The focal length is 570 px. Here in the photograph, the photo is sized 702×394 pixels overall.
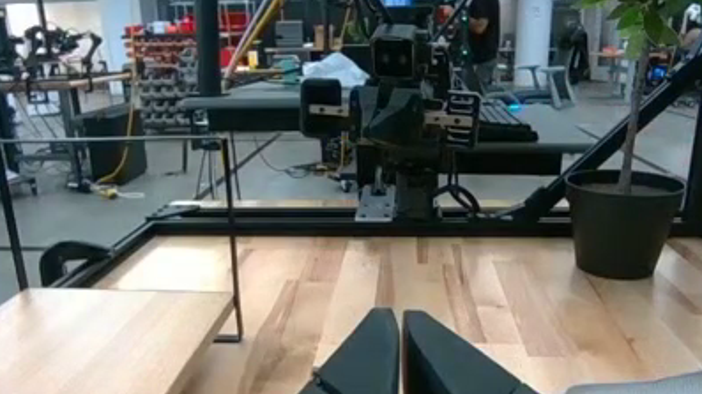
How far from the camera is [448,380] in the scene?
0.074 meters

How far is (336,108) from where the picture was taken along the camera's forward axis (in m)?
0.592

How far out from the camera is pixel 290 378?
37.8 cm

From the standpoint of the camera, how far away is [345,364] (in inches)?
3.07

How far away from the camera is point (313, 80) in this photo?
1.943ft

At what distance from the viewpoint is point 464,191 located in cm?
67.7
